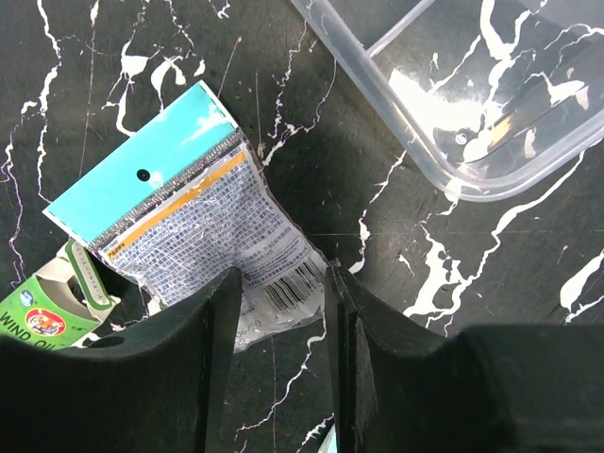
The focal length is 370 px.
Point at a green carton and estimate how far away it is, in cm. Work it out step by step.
Position in the image: (63, 301)
Edge pixels: (30, 277), (82, 335)
Size in the image = √((82 − 30)² + (335 − 277)²) = 78 px
Physical size ≈ 3.2 cm
Depth = focal length × physical size / size in the image = 370 × 3.2 / 78 = 15.2 cm
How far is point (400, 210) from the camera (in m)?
0.15
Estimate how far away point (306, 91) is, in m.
0.13
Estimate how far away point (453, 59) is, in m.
0.12
